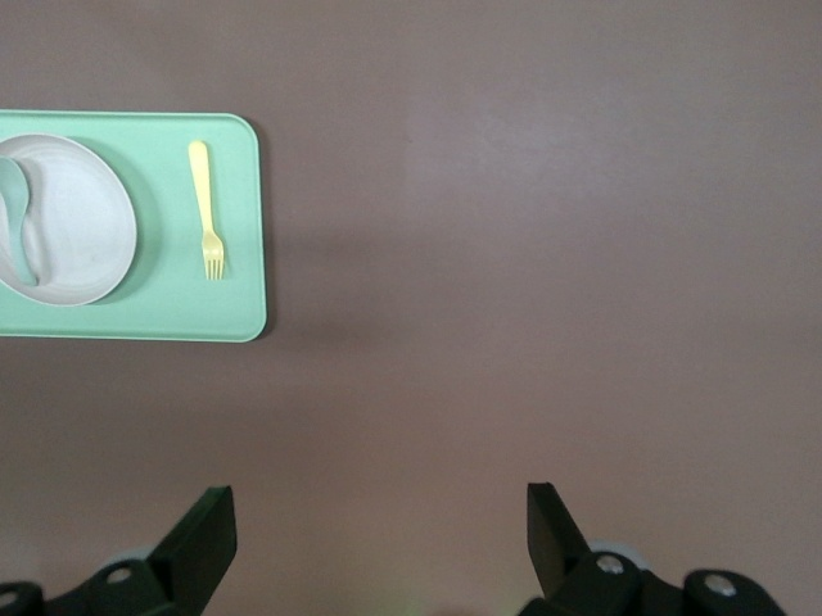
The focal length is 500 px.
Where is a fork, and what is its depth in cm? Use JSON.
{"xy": [206, 209], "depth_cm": 57.8}
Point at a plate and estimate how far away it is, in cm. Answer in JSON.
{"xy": [81, 221], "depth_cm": 58.4}
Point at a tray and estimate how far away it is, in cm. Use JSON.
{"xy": [239, 302], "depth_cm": 60.3}
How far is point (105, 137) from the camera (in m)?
0.565
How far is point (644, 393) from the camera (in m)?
0.615
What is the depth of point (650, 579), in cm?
10.5
